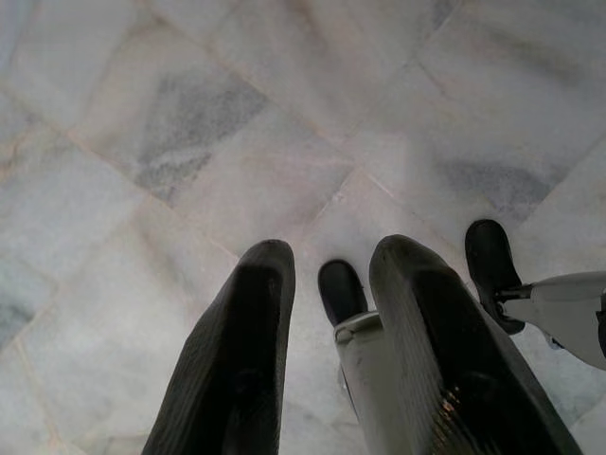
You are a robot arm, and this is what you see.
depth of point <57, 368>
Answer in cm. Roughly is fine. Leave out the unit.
69
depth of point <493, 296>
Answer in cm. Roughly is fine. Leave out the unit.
60
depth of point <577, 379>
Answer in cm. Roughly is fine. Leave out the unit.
67
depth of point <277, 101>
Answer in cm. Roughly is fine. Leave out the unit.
64
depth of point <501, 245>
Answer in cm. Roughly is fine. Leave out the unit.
63
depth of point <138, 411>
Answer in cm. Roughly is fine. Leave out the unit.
69
